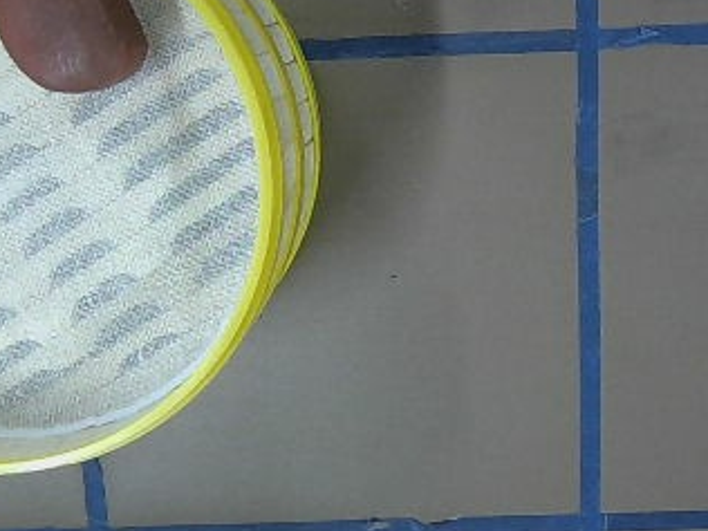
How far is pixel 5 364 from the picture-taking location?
17.07 inches

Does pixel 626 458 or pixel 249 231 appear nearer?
pixel 249 231

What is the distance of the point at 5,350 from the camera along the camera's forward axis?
432 mm

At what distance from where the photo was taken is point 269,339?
51.4cm

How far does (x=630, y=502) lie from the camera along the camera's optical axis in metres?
0.52

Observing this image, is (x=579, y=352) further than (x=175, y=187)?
Yes

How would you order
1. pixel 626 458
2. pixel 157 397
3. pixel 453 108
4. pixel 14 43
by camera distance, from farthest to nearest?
pixel 626 458
pixel 453 108
pixel 157 397
pixel 14 43

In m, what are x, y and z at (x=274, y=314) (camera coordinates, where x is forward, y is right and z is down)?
(0.510, -0.038, 0.023)

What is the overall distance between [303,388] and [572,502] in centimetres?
14.5

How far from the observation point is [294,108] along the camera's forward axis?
41.4cm

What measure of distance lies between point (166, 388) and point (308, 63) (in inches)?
6.34

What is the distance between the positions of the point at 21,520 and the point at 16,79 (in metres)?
0.25

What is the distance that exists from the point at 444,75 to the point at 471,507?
216mm

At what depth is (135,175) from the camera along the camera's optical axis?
41.2cm

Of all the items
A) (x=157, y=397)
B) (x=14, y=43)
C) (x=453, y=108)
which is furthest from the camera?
(x=453, y=108)

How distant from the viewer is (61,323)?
428 mm

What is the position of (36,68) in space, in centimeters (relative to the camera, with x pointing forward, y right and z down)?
(39.0, -11.7, -7.3)

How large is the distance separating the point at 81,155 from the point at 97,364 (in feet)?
0.27

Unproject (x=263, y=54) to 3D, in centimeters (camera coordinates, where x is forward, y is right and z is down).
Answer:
(38.6, -3.4, -7.9)

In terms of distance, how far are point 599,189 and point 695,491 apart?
0.16 m

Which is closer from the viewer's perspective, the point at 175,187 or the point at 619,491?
the point at 175,187

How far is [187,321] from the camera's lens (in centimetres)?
42.1

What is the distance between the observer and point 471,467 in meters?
0.52
